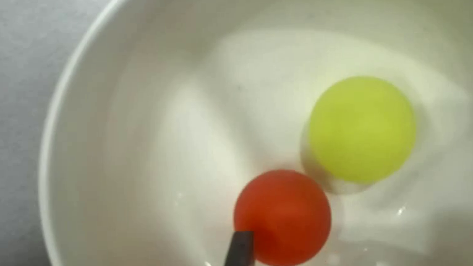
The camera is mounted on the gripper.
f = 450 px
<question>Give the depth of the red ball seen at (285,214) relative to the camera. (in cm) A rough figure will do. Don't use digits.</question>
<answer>sixteen centimetres</answer>
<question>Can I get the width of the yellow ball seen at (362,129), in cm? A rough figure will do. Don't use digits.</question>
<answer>four centimetres</answer>
